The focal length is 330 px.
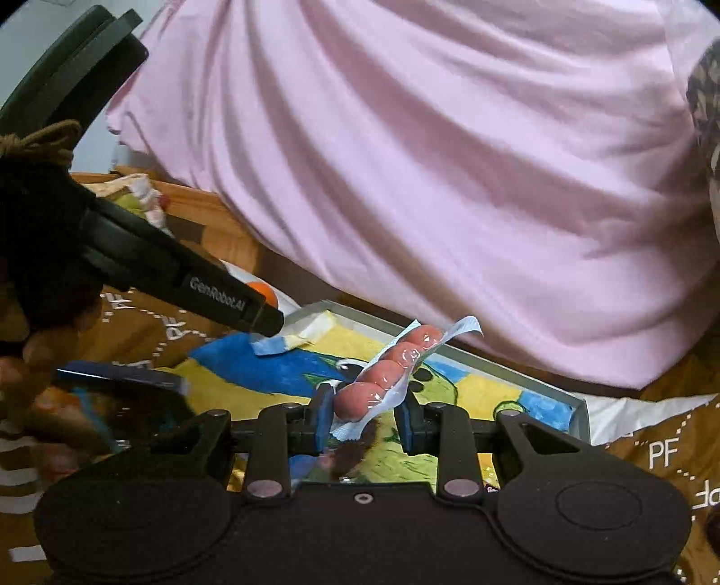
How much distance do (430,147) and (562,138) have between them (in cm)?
18.6

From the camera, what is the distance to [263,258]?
19.38 inches

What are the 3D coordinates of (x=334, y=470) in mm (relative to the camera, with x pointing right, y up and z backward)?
(-23, -121, -236)

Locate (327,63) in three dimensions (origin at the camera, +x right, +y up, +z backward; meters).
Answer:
(-0.054, 0.369, -0.401)

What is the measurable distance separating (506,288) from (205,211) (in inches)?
18.41

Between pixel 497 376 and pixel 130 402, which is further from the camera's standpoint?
pixel 497 376

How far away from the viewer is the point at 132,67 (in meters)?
0.091

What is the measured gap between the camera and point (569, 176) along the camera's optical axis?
0.333m

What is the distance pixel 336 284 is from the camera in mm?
431

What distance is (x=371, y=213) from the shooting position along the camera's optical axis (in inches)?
14.94

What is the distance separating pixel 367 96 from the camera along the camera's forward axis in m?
0.394

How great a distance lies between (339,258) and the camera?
0.420 meters

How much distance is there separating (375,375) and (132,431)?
0.212 metres

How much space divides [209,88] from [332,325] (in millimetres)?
500

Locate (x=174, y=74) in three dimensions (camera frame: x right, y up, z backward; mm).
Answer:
(-370, 462, -457)

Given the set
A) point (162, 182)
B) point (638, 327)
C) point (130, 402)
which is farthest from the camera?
point (162, 182)

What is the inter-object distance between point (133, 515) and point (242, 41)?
2.148 feet

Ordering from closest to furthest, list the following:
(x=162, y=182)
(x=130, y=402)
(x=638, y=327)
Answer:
(x=130, y=402)
(x=638, y=327)
(x=162, y=182)

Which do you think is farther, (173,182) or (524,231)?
(173,182)

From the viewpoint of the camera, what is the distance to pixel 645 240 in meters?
0.332

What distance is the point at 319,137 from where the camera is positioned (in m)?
0.382

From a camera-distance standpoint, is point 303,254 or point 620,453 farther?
point 303,254

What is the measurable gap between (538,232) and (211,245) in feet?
1.594
